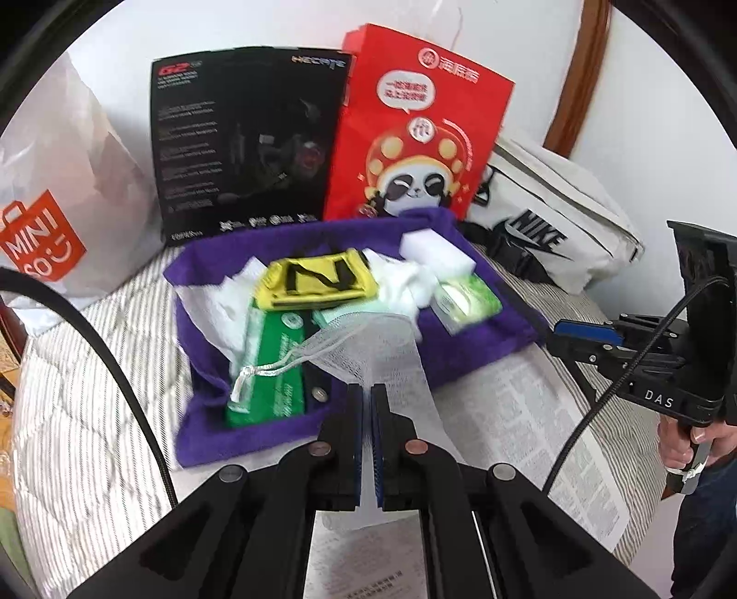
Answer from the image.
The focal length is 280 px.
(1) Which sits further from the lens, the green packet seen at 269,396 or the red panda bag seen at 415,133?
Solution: Farther: the red panda bag
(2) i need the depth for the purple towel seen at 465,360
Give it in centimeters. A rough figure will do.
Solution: Somewhere near 22cm.
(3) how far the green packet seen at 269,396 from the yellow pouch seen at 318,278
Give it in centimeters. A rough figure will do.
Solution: I'd say 11cm.
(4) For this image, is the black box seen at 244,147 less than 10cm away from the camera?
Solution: no
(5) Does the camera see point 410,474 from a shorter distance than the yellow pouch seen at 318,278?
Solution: yes
